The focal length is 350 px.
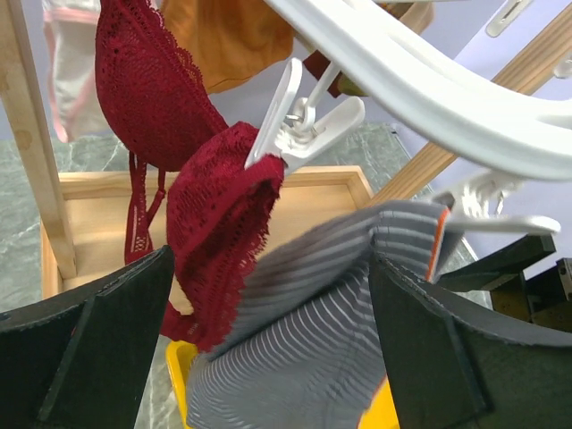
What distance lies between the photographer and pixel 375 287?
0.138m

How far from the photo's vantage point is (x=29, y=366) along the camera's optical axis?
0.066 m

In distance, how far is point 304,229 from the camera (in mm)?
657

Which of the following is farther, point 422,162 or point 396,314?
point 422,162

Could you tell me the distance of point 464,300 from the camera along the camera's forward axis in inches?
3.62

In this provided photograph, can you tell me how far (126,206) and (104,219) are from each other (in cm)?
3.9

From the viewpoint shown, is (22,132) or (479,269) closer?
(22,132)

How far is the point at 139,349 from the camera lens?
11.6cm

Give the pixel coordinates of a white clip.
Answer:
(500, 219)

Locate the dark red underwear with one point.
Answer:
(215, 224)

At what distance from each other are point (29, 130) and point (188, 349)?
0.975 feet

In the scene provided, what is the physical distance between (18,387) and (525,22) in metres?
0.946

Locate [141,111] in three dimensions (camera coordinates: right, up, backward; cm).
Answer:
(-8.8, 6.5, -21.3)

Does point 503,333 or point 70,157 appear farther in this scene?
point 70,157

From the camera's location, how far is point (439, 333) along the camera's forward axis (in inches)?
3.17

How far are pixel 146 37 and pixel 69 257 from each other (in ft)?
1.071

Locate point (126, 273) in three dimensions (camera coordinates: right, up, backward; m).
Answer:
(-0.051, -0.018, -0.112)

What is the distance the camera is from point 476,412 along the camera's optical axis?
2.67 inches

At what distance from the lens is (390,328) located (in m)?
0.118
